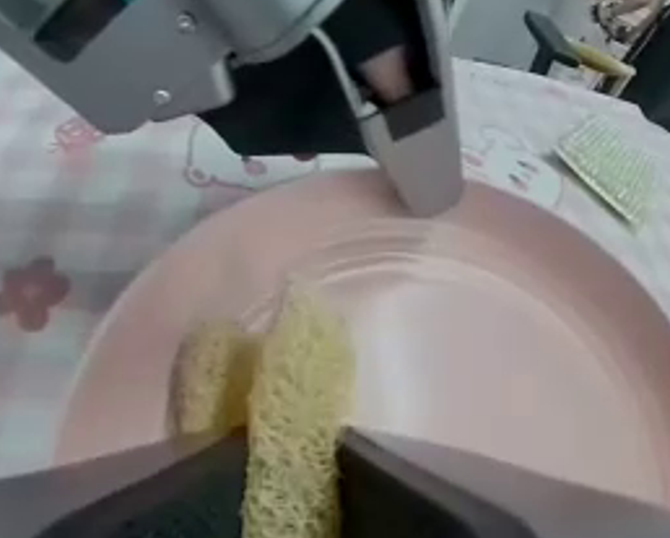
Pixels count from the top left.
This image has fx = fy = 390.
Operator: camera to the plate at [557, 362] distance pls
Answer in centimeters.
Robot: 16.6
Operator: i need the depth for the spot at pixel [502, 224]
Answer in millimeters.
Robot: 173
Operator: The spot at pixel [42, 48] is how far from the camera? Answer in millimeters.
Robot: 75
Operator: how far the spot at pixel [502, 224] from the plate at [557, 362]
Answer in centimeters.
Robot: 6.7
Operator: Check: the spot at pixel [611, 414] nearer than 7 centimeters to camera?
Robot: no
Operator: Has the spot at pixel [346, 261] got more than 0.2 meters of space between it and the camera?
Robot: no
